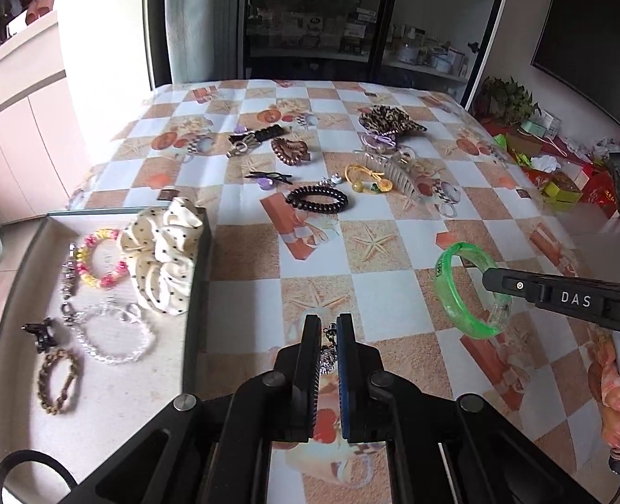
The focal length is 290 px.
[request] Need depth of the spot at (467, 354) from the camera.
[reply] 215 mm
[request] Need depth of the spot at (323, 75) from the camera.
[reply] 930 mm
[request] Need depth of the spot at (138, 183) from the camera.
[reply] 313 mm
